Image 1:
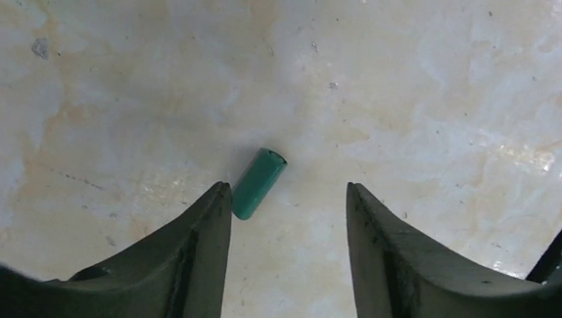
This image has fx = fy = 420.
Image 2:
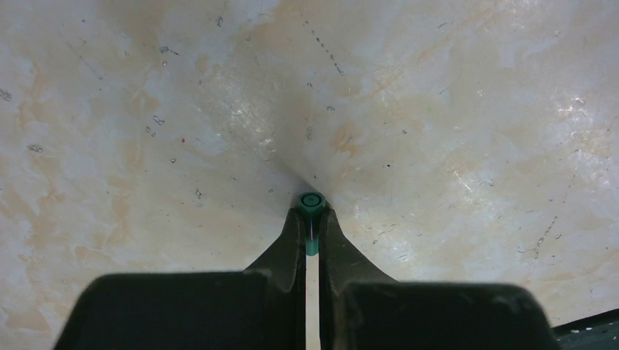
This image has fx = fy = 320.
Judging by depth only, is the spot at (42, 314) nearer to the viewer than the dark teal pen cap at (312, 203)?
no
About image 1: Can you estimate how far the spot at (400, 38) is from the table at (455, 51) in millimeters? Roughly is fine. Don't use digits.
twenty-six millimetres
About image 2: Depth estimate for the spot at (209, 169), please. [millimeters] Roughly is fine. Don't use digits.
one hundred thirty-six millimetres
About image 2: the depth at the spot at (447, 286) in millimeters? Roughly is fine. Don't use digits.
thirty-three millimetres
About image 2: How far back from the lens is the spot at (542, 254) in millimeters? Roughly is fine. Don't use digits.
one hundred sixty-six millimetres
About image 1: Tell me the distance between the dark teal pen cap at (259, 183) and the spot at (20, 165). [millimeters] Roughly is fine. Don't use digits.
ninety-six millimetres
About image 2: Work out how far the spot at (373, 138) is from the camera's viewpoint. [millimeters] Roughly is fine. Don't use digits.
one hundred twenty-five millimetres
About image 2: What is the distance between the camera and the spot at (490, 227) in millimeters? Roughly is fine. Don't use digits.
one hundred fifty-four millimetres
